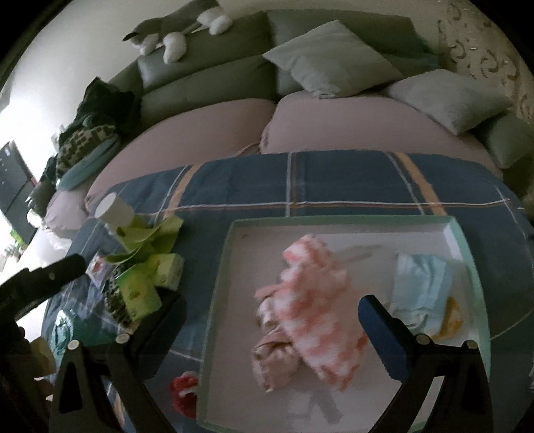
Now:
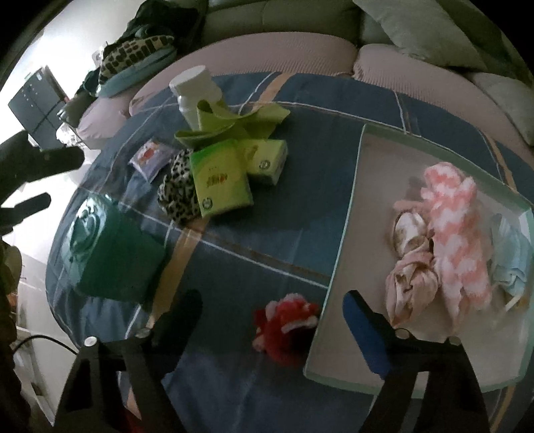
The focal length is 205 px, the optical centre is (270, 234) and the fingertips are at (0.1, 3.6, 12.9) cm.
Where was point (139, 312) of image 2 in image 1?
[111, 386]
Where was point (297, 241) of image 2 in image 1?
[193, 332]
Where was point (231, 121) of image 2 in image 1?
[139, 243]
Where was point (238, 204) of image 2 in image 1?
[150, 311]
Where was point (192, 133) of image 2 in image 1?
[115, 257]
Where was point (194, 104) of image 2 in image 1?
[114, 229]
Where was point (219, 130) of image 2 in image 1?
[133, 252]
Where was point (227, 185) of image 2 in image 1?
[140, 299]
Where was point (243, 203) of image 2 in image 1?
[153, 310]
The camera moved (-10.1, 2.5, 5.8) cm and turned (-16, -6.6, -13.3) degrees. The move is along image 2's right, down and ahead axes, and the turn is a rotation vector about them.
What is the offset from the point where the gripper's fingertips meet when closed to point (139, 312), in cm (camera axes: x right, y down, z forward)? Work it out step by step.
Same point in image 1: (111, 386)
Lens distortion: too large to triangulate
Depth by eye ≈ 16.3 cm
Right of the camera ≈ -13.1 cm
Down from the camera ≈ 7.8 cm
From the fingertips = (right, down, depth) − fingertips = (-13.1, 7.8, 16.3) − (0.1, 3.6, 12.9) = (-13.2, 4.2, 3.4) cm
If I closed now, would that point be between the fingertips? no
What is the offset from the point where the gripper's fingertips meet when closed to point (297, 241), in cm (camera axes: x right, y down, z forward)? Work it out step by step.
Same point in image 1: (193, 332)
Lens distortion: too large to triangulate
Depth by eye ≈ 17.0 cm
Right of the camera = (x − centre x) × depth / focal length = (297 − 270) × 17.0 / 205 = 2.2 cm
Down from the camera = (y − centre y) × depth / focal length = (241 − 234) × 17.0 / 205 = 0.6 cm
From the fingertips = (right, down, depth) − fingertips = (2.2, 0.6, 17.0) − (0.1, 3.6, 12.9) = (2.1, -3.0, 4.1) cm
If I closed now, would that point be between the fingertips? no
